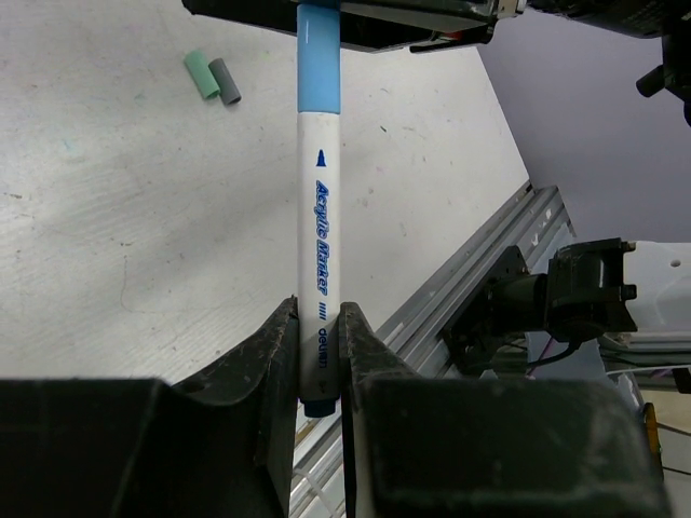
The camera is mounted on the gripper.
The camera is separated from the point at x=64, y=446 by 3.1 centimeters.
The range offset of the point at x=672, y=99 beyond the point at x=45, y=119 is 30.1 centimeters.
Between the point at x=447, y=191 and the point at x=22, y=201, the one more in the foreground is the point at x=22, y=201.
